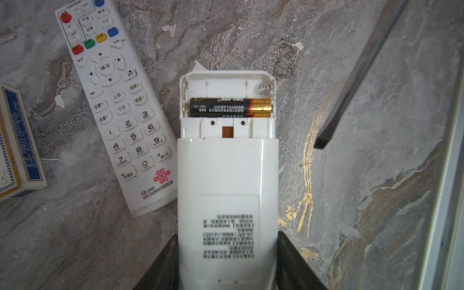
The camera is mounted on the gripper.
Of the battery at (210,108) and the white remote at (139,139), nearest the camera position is the battery.
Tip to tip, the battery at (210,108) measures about 44 millimeters.
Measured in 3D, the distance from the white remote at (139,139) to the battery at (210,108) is 67 millimeters.
